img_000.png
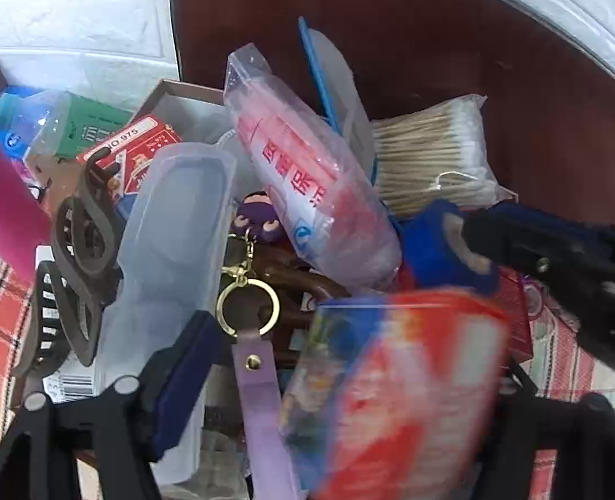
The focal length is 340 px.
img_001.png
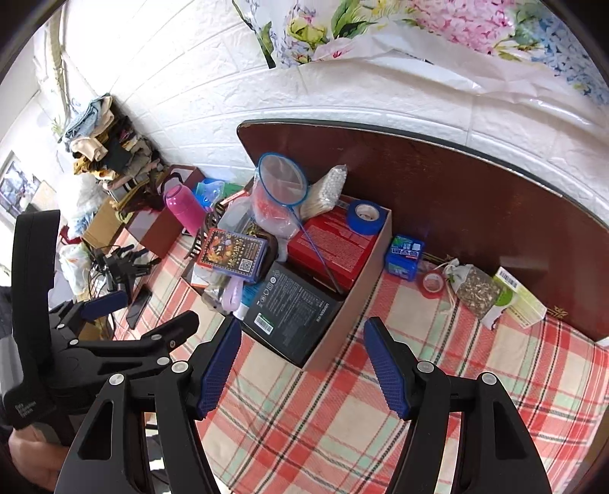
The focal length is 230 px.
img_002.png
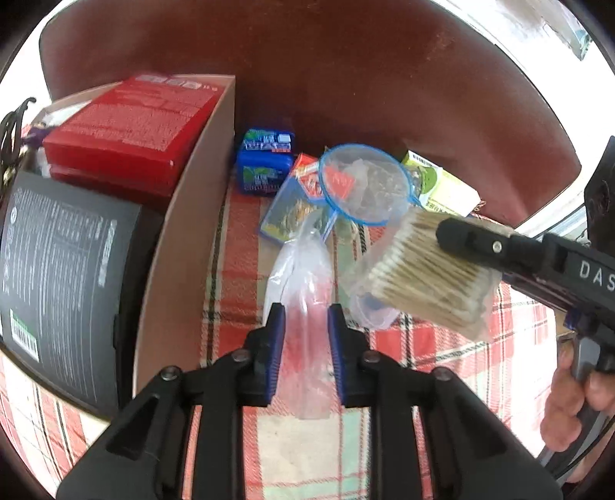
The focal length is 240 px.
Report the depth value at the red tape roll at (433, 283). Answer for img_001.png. 35.7 cm
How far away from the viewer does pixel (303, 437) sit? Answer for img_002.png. 16.5 cm
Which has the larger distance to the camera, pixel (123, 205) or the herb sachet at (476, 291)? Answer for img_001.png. pixel (123, 205)
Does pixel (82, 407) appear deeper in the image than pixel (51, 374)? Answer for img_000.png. no
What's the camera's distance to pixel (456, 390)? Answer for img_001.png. 6.3 cm
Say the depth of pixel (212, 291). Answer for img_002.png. 20.1 cm
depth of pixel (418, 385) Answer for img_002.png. 6.3 cm
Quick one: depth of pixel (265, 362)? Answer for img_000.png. 14.1 cm
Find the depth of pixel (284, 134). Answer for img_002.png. 20.2 cm
